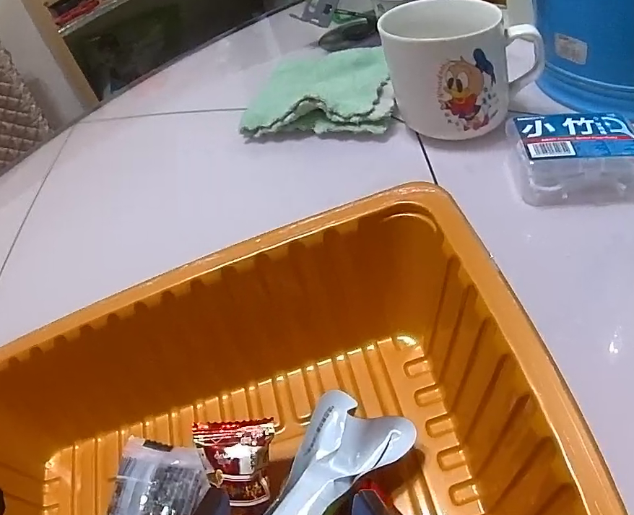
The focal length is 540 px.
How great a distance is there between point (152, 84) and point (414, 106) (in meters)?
0.391

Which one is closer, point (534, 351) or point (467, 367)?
point (534, 351)

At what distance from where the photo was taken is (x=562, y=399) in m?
0.152

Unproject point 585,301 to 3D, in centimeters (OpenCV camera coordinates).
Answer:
(13.8, 1.7, 25.5)

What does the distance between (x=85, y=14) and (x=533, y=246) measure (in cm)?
95.9

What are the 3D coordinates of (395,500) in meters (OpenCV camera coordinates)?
(0.033, 0.099, 0.205)

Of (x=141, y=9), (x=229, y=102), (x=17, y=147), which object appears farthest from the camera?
(x=141, y=9)

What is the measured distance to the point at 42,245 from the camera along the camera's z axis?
1.415ft

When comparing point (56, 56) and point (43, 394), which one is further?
point (56, 56)

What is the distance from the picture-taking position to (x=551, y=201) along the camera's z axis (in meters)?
0.307

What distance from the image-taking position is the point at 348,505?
0.618 feet

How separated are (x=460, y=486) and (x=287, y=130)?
1.013 feet

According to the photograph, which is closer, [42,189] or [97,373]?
[97,373]

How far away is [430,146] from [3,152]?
1.064 meters

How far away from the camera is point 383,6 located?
0.439 m

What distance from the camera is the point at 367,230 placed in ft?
0.775

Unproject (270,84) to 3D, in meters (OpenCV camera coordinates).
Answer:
(-0.040, -0.156, 0.468)

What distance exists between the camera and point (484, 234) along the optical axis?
0.304 metres

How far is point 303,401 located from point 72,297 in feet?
0.690

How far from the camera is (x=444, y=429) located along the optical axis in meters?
0.222

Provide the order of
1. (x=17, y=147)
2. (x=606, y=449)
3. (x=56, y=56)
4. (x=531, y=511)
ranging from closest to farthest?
(x=531, y=511) → (x=606, y=449) → (x=56, y=56) → (x=17, y=147)

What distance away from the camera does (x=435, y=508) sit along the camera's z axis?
0.198m

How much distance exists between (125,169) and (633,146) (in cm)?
41.4
